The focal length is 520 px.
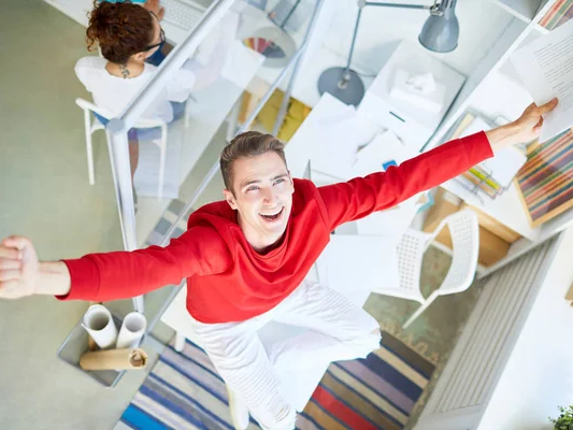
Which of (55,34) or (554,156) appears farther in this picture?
(55,34)

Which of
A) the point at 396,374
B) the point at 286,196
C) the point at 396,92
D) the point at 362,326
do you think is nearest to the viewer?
the point at 286,196

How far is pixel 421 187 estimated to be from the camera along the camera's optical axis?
1.60 meters

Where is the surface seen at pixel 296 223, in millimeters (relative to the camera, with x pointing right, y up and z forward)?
(28, -24, 1514)

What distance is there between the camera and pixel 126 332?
2.08m

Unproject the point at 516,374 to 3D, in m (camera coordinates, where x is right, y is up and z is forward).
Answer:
(0.89, -0.62, 2.00)

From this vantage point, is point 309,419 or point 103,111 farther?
point 309,419

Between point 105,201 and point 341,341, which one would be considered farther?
point 105,201

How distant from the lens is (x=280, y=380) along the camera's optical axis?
1.86 m

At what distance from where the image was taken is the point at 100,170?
2.74 m

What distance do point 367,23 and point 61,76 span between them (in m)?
1.75

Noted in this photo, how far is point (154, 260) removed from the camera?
1215 millimetres

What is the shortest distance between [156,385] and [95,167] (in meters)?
1.17

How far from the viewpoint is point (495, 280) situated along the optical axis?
9.10 feet

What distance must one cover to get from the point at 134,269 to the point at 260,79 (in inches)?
50.2

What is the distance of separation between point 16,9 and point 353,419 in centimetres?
301

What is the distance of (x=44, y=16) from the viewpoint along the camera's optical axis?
3.14 m

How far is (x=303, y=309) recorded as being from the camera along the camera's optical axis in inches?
73.1

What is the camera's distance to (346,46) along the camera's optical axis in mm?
2574

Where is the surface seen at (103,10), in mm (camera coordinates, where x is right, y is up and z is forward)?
(-637, 714, 1813)

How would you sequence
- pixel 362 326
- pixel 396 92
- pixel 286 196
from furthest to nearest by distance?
pixel 396 92 → pixel 362 326 → pixel 286 196

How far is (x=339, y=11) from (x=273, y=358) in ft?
5.27

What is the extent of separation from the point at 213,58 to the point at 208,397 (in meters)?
1.55
